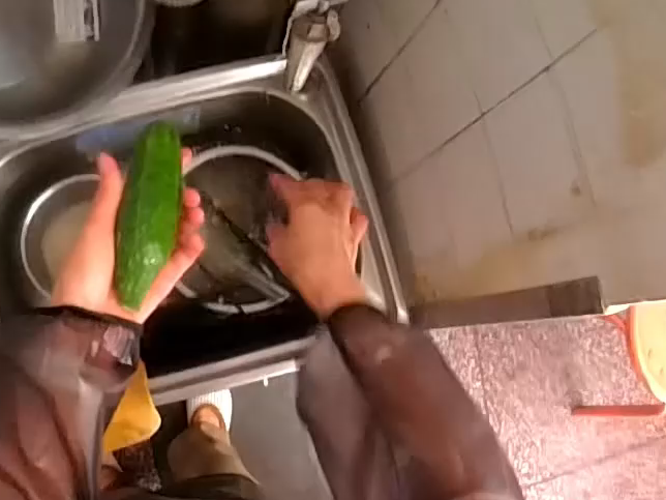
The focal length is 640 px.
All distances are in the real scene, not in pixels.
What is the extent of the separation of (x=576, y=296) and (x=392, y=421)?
162 millimetres

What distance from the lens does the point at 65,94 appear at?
67.4cm

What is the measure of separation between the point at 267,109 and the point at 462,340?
922mm

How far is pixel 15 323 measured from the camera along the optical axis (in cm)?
36.4

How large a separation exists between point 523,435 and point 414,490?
1.25m

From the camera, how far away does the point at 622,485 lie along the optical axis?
5.204ft

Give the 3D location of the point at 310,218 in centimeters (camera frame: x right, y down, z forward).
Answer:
(-1.8, -2.6, 53.8)

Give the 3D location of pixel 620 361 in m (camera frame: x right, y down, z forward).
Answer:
(0.819, 0.260, 1.630)

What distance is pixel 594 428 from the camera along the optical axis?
1.58 meters

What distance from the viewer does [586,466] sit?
1563 millimetres

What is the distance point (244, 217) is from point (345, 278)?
30.7cm

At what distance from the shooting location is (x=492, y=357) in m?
1.50

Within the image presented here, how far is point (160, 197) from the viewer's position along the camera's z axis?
418 millimetres

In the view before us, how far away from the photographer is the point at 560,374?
1559mm

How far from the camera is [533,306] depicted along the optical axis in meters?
0.49

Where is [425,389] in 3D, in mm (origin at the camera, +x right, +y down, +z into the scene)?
(68, 95, 442)
